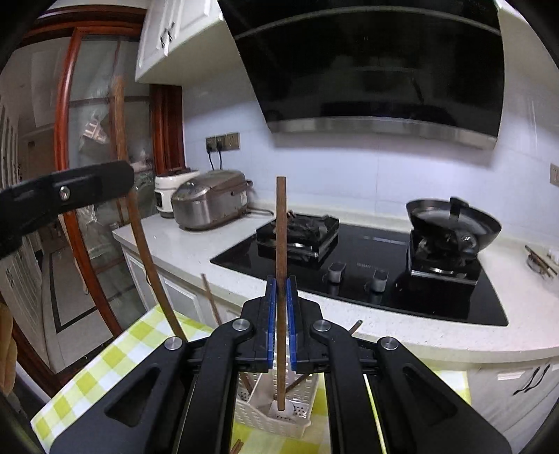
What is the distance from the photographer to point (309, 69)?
0.56 metres

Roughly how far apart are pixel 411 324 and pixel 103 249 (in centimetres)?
148.6

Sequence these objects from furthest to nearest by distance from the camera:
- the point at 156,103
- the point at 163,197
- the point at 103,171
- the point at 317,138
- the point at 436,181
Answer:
the point at 156,103 > the point at 163,197 > the point at 317,138 > the point at 436,181 > the point at 103,171

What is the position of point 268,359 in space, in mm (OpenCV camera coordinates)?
(-5, 45, 66)

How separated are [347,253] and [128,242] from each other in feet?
2.92

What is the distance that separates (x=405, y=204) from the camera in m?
0.75

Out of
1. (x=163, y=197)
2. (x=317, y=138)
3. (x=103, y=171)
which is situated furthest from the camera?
(x=163, y=197)

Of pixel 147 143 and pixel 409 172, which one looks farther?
pixel 147 143

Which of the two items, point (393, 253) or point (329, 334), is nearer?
point (329, 334)

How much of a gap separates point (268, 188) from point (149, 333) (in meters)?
0.82

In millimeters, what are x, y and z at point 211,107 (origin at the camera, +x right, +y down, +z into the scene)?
(-397, -707, 1046)

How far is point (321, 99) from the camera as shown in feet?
2.09

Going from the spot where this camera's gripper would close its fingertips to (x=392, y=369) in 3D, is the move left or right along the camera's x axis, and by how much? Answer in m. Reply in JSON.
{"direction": "right", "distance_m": 0.035}

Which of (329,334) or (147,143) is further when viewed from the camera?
(147,143)

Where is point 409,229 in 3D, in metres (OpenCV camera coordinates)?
(0.496, -0.007, 0.725)

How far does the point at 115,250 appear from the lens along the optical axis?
1.07m

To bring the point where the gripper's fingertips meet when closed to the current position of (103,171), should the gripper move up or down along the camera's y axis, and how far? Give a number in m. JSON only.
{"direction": "up", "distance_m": 0.063}

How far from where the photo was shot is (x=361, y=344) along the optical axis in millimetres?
73

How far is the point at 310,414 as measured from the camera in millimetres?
193

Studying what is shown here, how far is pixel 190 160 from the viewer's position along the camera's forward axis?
1259 mm

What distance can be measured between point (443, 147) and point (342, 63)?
0.47 meters

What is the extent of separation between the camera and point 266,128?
936 mm

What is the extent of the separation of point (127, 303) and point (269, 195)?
4.033 feet

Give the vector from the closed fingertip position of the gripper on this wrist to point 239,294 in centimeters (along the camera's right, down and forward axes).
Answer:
(-9.2, 10.3, 32.6)

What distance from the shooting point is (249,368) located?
0.07 m

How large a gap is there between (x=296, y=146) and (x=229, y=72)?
1.947 ft

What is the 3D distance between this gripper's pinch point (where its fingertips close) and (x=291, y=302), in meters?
0.03
